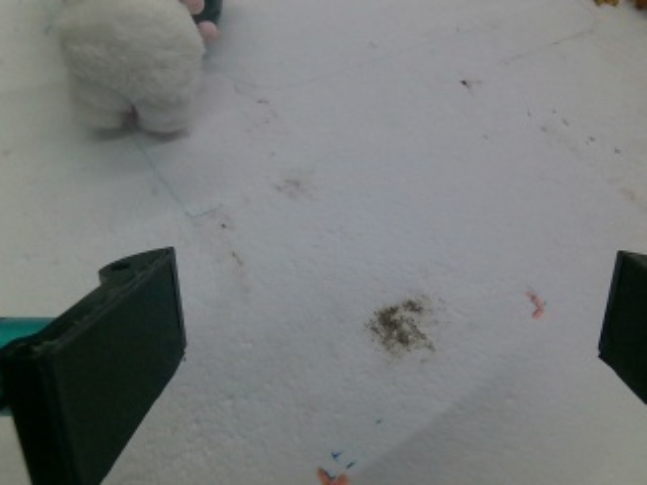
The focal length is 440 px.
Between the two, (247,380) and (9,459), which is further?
(247,380)

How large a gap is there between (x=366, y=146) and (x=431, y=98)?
0.187 ft

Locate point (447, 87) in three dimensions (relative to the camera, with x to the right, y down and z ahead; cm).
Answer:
(6.9, -8.6, 23.9)

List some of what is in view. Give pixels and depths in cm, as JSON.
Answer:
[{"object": "white plush toy", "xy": [132, 61], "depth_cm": 15.8}]

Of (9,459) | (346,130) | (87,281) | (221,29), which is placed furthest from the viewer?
(221,29)

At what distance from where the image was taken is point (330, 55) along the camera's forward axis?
245mm

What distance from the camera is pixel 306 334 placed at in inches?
5.90

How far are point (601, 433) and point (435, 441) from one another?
58 millimetres

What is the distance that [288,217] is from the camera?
17.7 cm

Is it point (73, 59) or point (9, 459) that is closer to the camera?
point (9, 459)

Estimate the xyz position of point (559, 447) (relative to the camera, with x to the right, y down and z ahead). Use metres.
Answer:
(0.076, 0.066, 0.136)

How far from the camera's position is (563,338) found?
0.16 m

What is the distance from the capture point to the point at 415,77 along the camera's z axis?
9.52 inches

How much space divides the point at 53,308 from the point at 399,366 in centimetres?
11.5

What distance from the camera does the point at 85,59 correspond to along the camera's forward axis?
0.16 meters

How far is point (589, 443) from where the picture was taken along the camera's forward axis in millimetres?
138

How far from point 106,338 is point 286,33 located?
0.753 ft

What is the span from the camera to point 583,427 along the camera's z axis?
0.460ft
